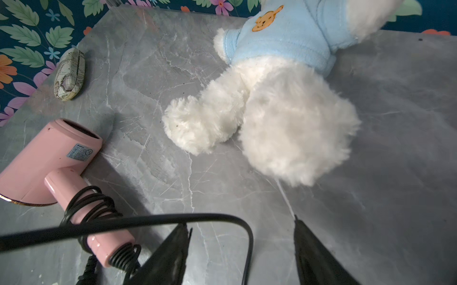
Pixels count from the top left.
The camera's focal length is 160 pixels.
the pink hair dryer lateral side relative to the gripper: left
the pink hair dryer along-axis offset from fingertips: 117 millimeters
